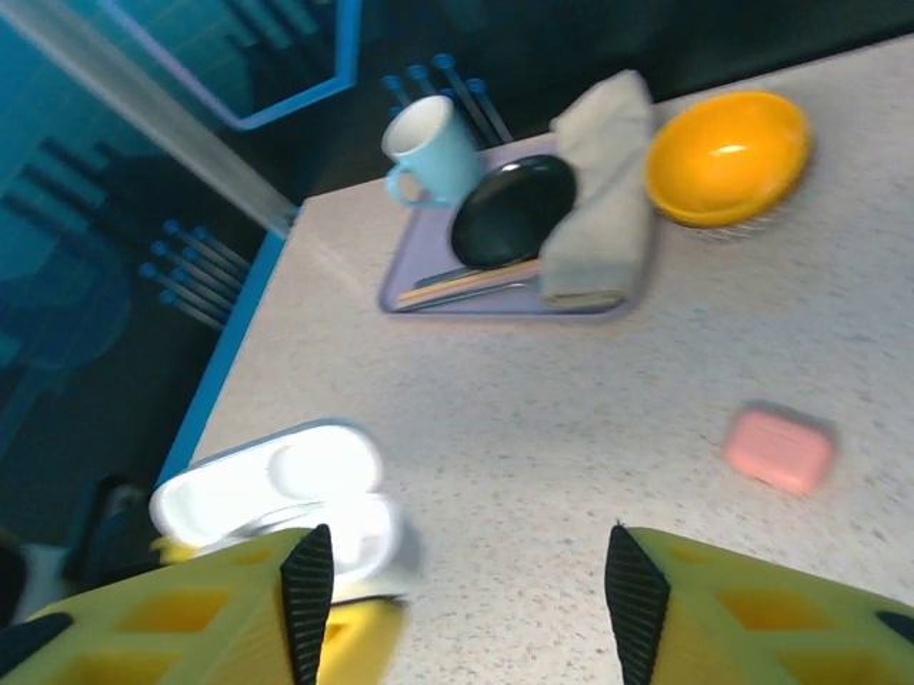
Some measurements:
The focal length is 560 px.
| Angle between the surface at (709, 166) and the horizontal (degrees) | 31 |
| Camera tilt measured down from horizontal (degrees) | 46 |
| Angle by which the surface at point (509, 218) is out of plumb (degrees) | 86 |
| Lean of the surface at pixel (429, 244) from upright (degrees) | 89 |
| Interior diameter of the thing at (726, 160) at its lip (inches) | 4.0 |
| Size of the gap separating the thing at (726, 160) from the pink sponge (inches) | 5.0 |
